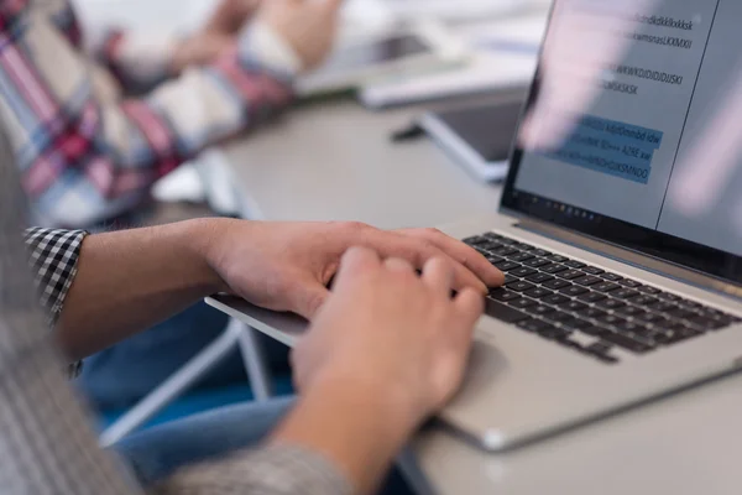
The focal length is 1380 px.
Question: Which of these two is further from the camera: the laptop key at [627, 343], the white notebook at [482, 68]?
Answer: The white notebook.

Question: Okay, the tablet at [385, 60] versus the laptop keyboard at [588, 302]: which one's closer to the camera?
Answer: The laptop keyboard.

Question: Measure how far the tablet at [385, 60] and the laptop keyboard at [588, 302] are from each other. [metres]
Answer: 0.724 metres.

